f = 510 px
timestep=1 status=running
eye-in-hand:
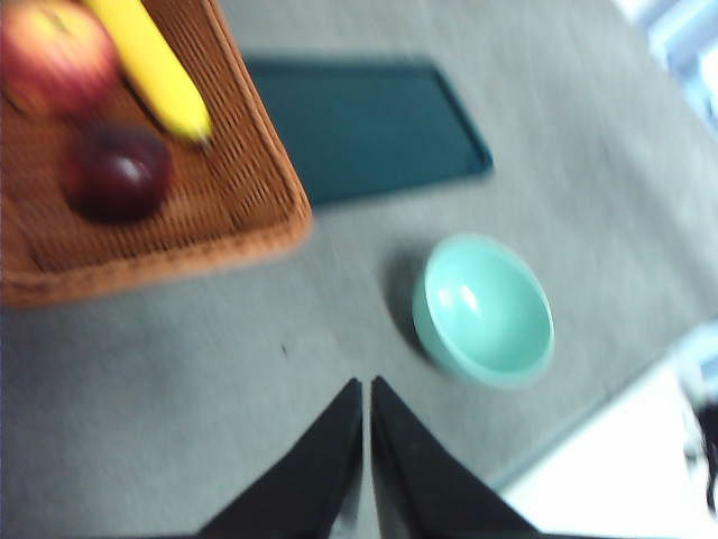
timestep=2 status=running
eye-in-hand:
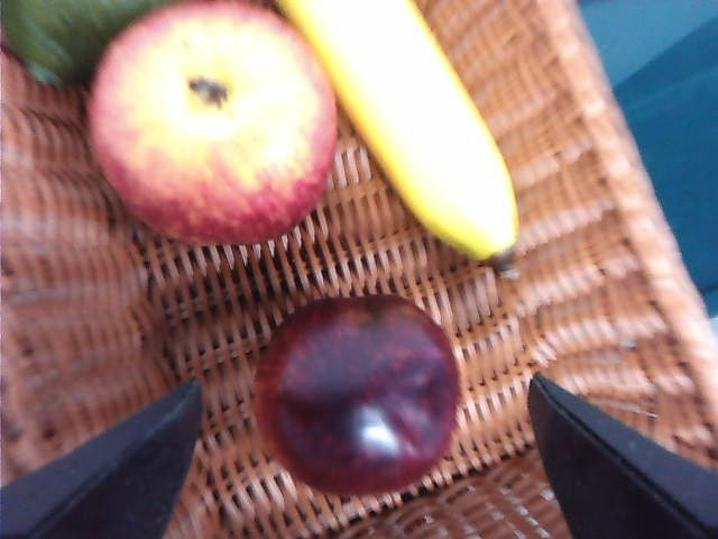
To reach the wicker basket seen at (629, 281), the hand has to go right.
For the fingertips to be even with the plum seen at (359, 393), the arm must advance 0.006 m.
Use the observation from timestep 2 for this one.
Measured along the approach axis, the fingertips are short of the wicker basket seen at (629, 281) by 0.046 m.
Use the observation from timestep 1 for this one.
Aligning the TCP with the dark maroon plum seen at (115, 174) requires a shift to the left.
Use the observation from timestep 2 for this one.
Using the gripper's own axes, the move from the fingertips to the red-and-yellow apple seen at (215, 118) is 0.040 m left, 0.061 m up and 0.031 m forward.
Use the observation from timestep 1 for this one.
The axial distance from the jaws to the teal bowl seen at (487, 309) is 0.308 m.
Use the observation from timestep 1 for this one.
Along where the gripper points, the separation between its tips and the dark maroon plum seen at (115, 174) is 0.186 m.
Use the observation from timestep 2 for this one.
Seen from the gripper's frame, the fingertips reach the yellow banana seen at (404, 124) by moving 0.011 m right, 0.057 m up and 0.070 m forward.
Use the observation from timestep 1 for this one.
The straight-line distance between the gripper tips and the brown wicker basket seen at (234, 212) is 0.283 m.
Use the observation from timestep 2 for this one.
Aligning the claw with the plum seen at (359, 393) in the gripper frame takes 0.003 m left and 0.004 m down.
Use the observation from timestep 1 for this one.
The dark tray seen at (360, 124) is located 0.411 m from the end effector's fingertips.
